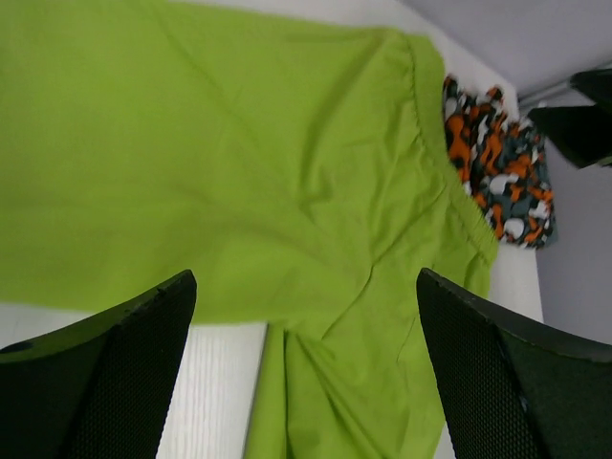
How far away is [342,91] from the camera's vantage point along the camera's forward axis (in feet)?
1.44

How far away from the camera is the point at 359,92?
0.46 metres

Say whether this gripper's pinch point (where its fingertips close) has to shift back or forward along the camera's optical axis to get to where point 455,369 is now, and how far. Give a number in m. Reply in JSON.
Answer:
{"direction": "back", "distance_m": 0.040}

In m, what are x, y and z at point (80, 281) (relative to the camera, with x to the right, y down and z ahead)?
(-0.150, 0.034, 0.255)

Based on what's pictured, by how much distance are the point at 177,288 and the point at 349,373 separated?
29.7 cm

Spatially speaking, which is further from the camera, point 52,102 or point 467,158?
point 467,158

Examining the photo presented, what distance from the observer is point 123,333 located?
0.09 meters

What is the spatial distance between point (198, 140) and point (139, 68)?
0.228ft

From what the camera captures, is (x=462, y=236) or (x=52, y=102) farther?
(x=462, y=236)

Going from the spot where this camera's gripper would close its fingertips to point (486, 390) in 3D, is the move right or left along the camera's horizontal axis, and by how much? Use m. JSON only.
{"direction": "right", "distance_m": 0.047}

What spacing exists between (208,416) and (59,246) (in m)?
0.17

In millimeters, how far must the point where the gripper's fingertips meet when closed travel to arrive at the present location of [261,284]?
184

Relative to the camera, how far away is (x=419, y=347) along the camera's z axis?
0.46 metres

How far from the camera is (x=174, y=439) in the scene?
11.03 inches

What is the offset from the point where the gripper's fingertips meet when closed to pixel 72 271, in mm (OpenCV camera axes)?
(-152, 9, 103)

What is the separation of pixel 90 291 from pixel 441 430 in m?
0.43

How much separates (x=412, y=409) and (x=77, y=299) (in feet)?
1.21

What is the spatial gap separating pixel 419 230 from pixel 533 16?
1.498ft

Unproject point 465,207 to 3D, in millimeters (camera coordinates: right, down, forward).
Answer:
(242, -37, 552)

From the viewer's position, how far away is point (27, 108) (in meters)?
0.25

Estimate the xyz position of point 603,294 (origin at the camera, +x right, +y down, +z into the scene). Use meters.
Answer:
(0.576, 0.118, 0.701)

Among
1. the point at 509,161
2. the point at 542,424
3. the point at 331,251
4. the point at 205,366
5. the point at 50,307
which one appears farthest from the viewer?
the point at 509,161

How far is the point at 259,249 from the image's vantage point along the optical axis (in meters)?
0.34

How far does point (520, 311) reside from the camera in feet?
2.19

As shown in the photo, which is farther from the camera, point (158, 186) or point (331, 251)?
point (331, 251)

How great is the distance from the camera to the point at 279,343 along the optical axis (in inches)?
13.41

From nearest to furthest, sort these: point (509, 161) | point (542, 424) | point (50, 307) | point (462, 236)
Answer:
point (542, 424) → point (50, 307) → point (462, 236) → point (509, 161)
